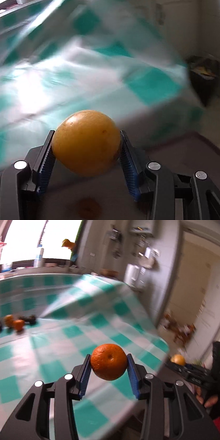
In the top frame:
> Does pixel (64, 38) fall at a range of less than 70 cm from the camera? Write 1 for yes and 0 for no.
1
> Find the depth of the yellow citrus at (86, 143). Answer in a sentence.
It's roughly 8.7 cm from the lens.
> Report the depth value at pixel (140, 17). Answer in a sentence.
I'd estimate 26.4 cm.
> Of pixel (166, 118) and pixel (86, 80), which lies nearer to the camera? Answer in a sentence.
Pixel (166, 118) is closer to the camera.
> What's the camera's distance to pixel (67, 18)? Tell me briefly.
32.0 cm from the camera.
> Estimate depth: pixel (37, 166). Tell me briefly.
7.7 cm from the camera.
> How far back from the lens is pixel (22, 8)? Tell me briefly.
Approximately 45.8 cm.
